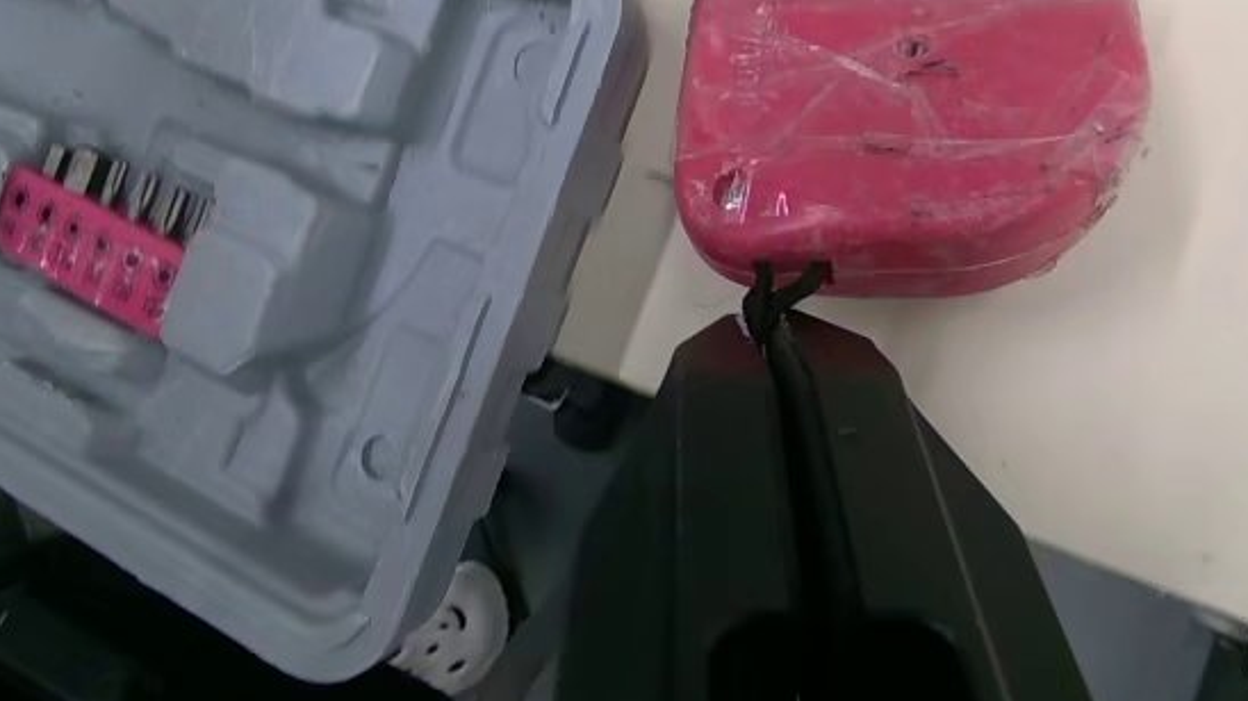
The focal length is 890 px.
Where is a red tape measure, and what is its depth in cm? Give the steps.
Pixel: (907, 83)
Opposite edges: (679, 96), (1148, 96)
Size in the image = 1148 − 679 = 469 px
Physical size ≈ 5.5 cm
Depth = focal length × physical size / size in the image = 890 × 5.5 / 469 = 10.4 cm
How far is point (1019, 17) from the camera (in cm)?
10.6
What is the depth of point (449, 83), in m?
0.151
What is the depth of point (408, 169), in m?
0.153
